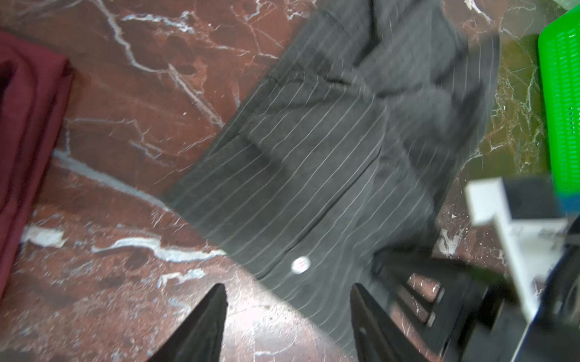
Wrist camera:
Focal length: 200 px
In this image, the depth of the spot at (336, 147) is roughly 19.0 cm.
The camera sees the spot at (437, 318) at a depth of 15.9 cm.
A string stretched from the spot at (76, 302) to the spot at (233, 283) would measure 11.6 cm.
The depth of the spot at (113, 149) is 16.6 cm.
